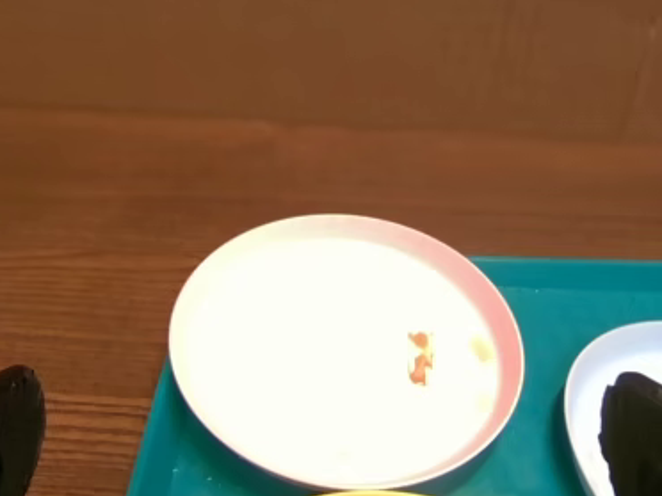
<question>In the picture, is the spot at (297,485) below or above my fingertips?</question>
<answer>below</answer>
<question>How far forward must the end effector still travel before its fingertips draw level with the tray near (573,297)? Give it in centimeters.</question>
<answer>24.5</answer>
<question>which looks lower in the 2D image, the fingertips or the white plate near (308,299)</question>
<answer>the fingertips</answer>
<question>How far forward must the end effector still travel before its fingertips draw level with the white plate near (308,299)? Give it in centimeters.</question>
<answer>21.7</answer>
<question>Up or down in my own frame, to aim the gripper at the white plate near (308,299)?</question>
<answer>down</answer>
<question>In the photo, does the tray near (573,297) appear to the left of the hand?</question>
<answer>no</answer>
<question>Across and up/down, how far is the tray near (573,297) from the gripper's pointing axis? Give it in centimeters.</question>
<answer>right 16.7, down 16.0</answer>
